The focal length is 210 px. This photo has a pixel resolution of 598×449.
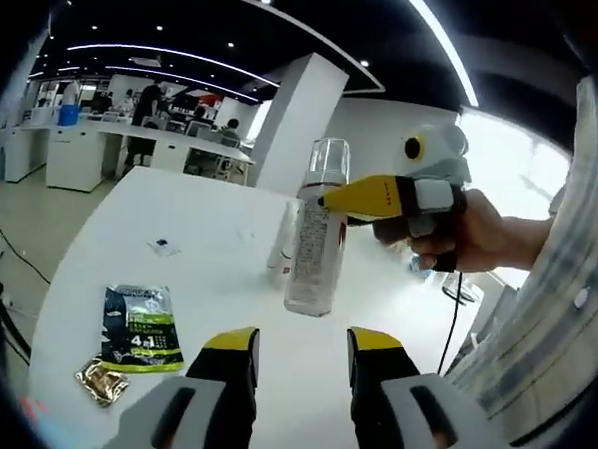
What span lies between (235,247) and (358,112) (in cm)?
351.7

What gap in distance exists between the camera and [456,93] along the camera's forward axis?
1.77m

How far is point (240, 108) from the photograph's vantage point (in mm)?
5265

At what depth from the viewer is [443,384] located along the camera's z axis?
4.1 centimetres

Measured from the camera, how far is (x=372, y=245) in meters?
1.03

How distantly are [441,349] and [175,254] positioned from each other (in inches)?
27.46

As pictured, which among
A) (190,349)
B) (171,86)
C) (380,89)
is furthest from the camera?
(171,86)

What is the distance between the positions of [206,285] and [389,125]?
324.3 cm

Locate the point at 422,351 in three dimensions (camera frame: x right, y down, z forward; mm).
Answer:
(297, 301, 375)

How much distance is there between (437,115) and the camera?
2131 millimetres

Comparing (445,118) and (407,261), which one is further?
(445,118)

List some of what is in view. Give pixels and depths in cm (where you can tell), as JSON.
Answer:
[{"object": "tubes", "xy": [286, 247], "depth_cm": 41.2}, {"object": "white tabletop", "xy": [201, 269], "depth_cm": 38.6}, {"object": "clear-capped bottle", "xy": [316, 234]}]

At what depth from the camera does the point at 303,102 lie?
2479 mm

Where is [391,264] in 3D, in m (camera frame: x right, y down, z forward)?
(0.415, 0.177, 0.875)

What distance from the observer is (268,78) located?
399.0cm

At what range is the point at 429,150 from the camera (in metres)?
0.17

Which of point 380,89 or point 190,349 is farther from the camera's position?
point 380,89

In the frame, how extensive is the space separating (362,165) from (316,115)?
3.354 feet
